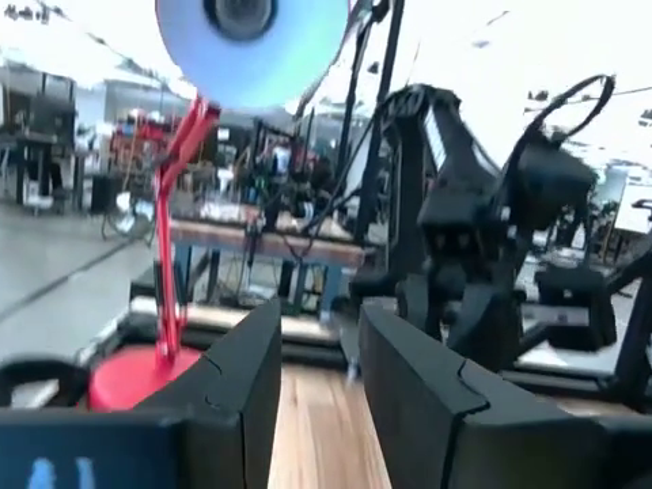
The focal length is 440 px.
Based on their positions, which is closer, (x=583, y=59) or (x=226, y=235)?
(x=226, y=235)

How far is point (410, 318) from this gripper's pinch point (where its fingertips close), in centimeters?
24.7

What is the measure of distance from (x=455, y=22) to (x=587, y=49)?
128.5cm

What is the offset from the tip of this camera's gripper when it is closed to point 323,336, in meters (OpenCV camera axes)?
(-0.005, 0.121, 0.571)

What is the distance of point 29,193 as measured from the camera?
4553mm

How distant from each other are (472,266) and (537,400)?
0.980 ft

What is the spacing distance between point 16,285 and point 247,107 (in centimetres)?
315.8

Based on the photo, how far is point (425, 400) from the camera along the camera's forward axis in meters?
0.071

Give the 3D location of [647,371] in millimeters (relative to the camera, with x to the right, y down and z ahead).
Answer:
(456, 181, 661)

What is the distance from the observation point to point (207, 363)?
69 millimetres

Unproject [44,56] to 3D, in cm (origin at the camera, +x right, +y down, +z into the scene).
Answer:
(-293.4, -196.3, 433.0)

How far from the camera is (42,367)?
0.406 metres

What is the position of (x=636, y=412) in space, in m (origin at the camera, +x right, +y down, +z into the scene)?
(0.443, 0.241, 0.663)

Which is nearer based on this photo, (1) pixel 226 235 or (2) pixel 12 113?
(1) pixel 226 235

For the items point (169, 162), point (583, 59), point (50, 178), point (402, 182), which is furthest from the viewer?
point (50, 178)

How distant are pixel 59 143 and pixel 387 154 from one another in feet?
16.476

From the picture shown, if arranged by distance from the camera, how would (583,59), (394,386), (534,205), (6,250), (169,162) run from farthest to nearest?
(583,59) → (6,250) → (169,162) → (534,205) → (394,386)

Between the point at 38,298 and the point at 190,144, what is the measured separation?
277.1cm

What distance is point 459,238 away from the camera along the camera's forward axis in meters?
0.349

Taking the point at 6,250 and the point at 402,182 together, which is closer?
the point at 402,182

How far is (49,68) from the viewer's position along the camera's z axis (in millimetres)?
4375

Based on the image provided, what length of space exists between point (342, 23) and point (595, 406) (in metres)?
0.629

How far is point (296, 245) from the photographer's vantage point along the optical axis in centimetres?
161.6

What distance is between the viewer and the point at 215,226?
165.5 centimetres

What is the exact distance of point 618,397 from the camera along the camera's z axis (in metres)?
0.670

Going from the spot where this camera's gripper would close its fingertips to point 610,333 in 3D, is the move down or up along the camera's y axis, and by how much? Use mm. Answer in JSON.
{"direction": "down", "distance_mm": 39}

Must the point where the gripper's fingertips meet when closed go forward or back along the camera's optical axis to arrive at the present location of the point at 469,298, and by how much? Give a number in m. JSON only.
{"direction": "forward", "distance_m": 0.217}
